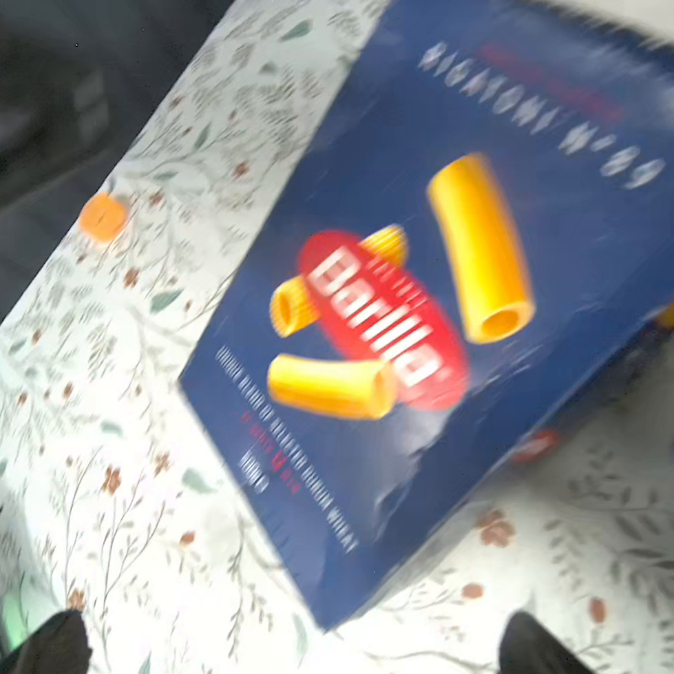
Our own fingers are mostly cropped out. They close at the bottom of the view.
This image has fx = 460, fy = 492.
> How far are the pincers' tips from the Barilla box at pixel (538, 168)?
5.2 in
